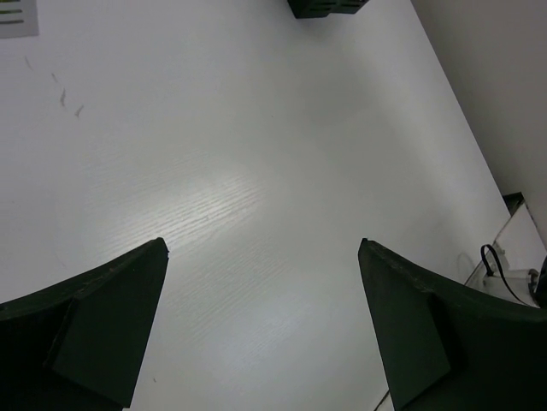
> Work out how far the surface at (120, 92) is from the camera's viewpoint. Use a full sentence.
Measured from the camera, the surface at (120, 92) is 34.3 cm away.
> What depth does the camera see the surface at (150, 162) at? Use a full sentence.
Measured from the camera, the surface at (150, 162) is 34.4 cm away.
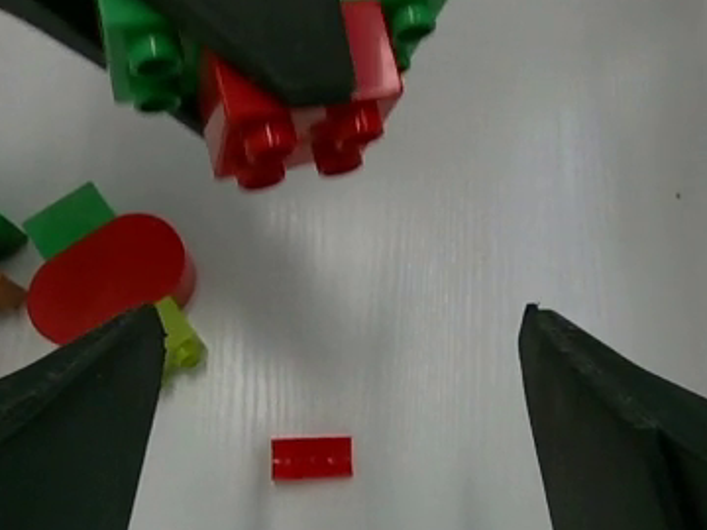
> Work out how far the surface at (570, 159) is from the camera's viewpoint. Use a full sentence.
Measured from the camera, the surface at (570, 159) is 35.1 cm away.
> What depth does the camera see the surface at (323, 360) at? Use a full sentence.
Measured from the camera, the surface at (323, 360) is 32.4 cm away.
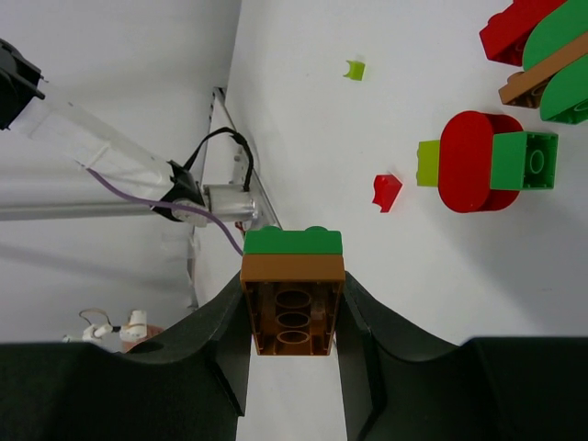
> Work out how far the surface at (382, 28) is from the camera's viewpoint. Use a full sentence.
Measured from the camera, the surface at (382, 28) is 32.5 cm away.
> What depth does the camera see the surface at (438, 222) at? Use a full sentence.
Measured from the camera, the surface at (438, 222) is 28.3 cm away.
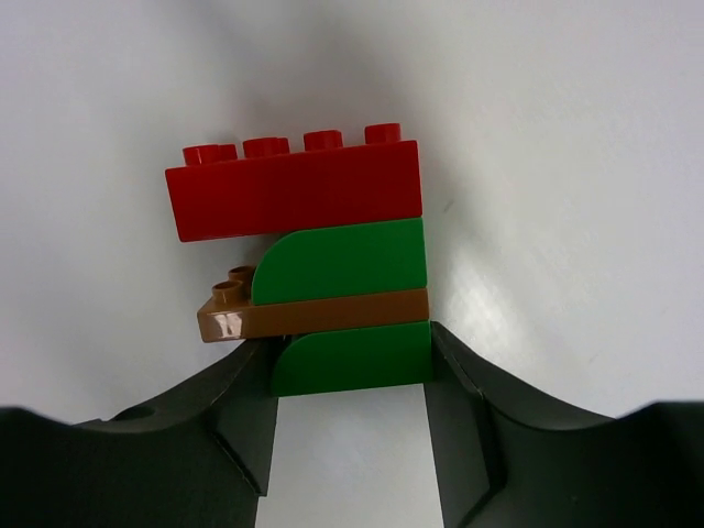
> Work out how far the surface at (609, 402) is from the camera's viewpoint. Use a full sentence.
Measured from the camera, the surface at (609, 402) is 15.9 cm away.
> What depth does the camera see the surface at (347, 431) at? Use a full sentence.
Measured from the camera, the surface at (347, 431) is 16.3 cm away.
